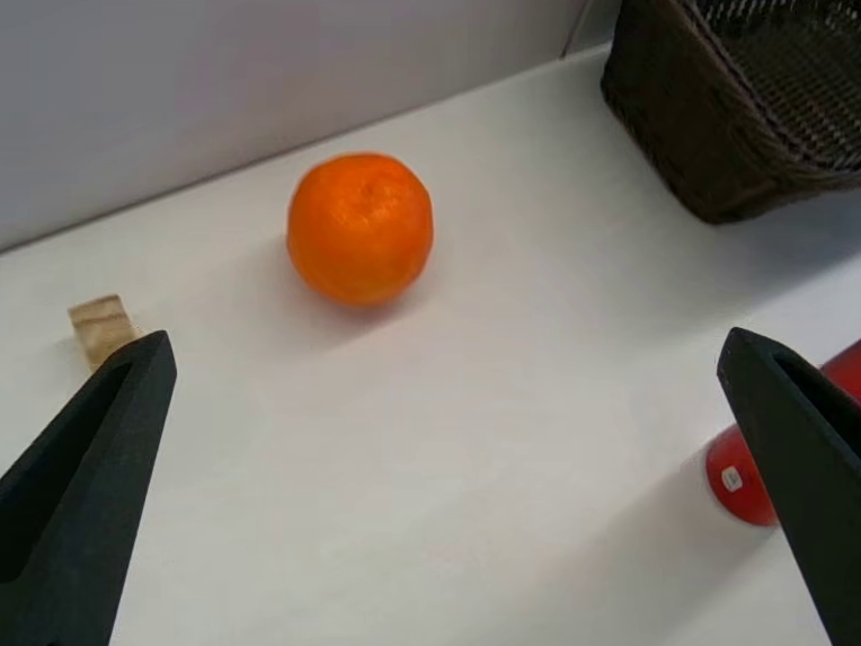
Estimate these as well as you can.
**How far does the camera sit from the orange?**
Looks like 34.4 cm.

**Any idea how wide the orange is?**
7.2 cm

